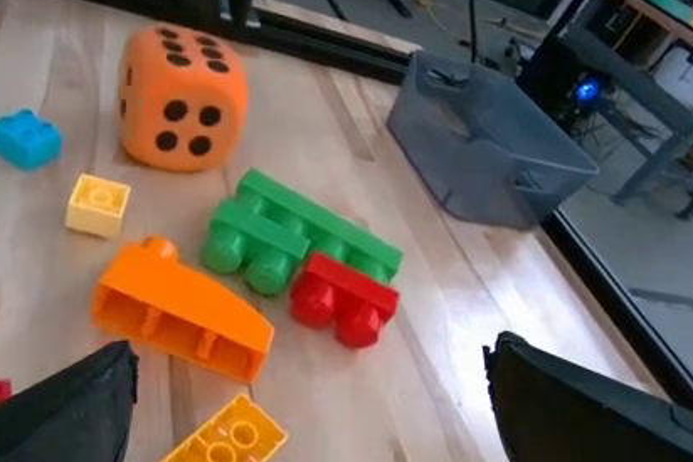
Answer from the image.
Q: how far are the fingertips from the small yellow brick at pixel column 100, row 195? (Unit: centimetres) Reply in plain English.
Straight-line range from the fingertips to the small yellow brick at pixel column 100, row 195: 26.6 cm.
